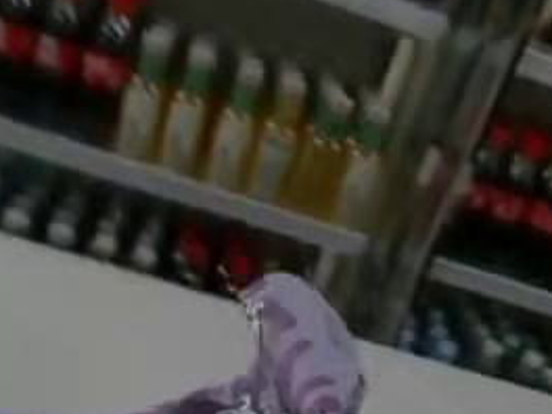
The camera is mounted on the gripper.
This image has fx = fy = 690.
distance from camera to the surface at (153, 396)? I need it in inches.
17.1 inches
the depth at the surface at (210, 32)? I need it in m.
1.323 meters
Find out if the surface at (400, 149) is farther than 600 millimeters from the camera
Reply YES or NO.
YES
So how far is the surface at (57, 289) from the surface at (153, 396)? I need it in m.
0.131 meters
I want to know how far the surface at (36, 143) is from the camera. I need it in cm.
105.9 centimeters
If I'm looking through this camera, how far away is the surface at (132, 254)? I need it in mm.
1145 millimeters
